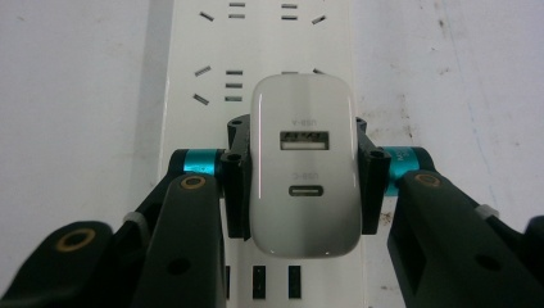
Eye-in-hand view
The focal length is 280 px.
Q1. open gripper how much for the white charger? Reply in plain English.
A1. Roughly 3.3 centimetres.

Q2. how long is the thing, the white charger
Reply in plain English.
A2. Best guess, 6.0 centimetres.

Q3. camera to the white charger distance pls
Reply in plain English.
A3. 8.7 centimetres.

